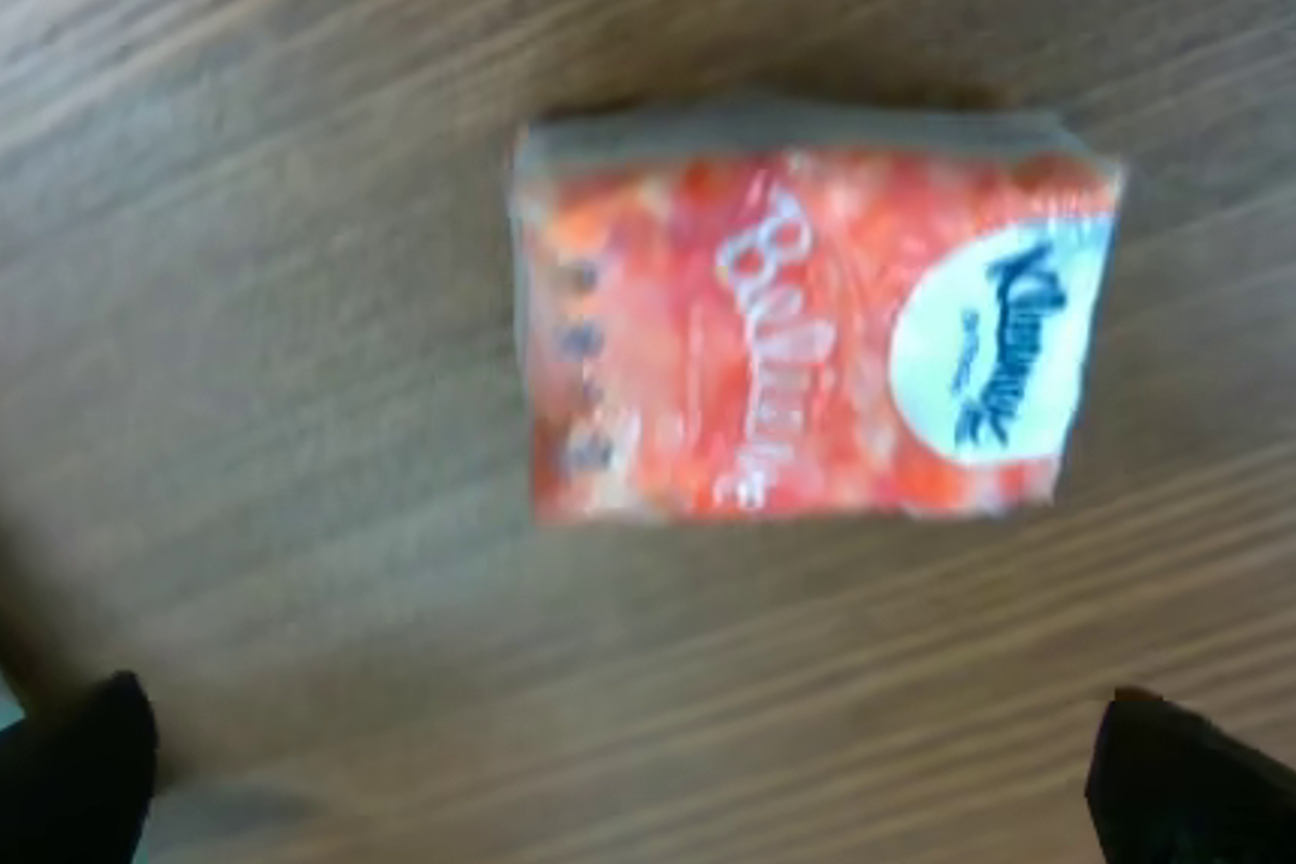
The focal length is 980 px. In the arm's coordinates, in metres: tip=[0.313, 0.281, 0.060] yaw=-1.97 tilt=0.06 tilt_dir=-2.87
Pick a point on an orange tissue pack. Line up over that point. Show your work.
Orange tissue pack: pixel (805, 336)
Where the gripper would land: (612, 487)
Error right in the picture ≈ 0.023 m
Error up in the picture ≈ 0.022 m
Picture right, in the arm's axes = (cos(yaw), sin(yaw)) = (cos(-1.97), sin(-1.97)) = (-0.389, -0.921)
Picture up, in the arm's axes = (-sin(yaw), cos(yaw)) = (0.921, -0.389)
Move = error right × picture right + error up × picture up = 0.023 × (-0.389, -0.921) + 0.022 × (0.921, -0.389) = (0.011, -0.030) m
New position = tip + move = (0.313, 0.281) + (0.011, -0.030) = (0.324, 0.251) m
Distance to move = √(0.011² + (-0.030)²) = 0.032 m
Already lined up (within 0.02 m)? 0.032 ≥ 0.02, so no
